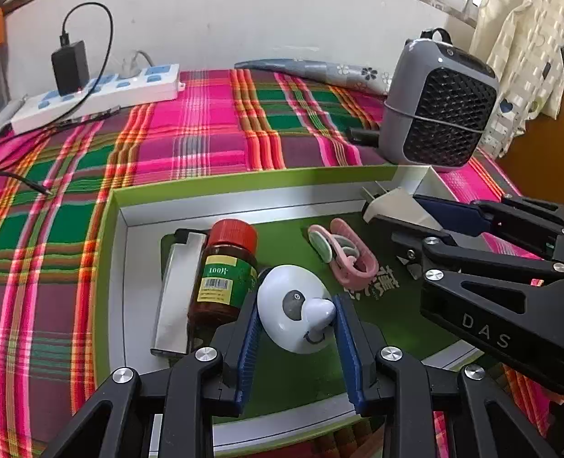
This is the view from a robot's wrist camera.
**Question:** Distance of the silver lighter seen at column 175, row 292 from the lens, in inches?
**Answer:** 5.5 inches

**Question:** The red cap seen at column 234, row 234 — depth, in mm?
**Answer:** 146 millimetres

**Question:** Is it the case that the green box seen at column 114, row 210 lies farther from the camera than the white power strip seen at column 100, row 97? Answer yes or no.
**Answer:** No

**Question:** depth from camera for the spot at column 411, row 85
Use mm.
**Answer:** 195 millimetres

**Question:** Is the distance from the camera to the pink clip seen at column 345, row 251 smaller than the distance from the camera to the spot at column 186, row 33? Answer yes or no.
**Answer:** Yes

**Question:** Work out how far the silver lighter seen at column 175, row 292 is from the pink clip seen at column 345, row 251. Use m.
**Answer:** 0.101 metres

